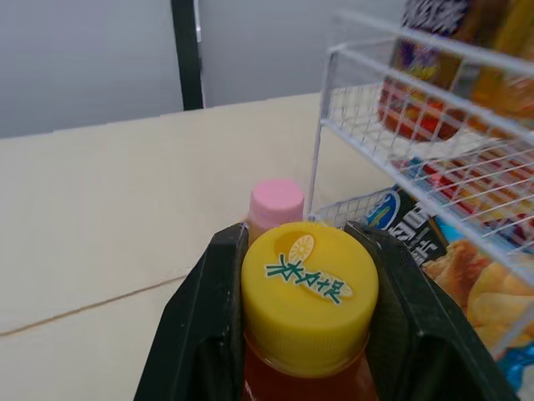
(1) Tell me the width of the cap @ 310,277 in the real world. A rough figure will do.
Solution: Around 3 cm across.
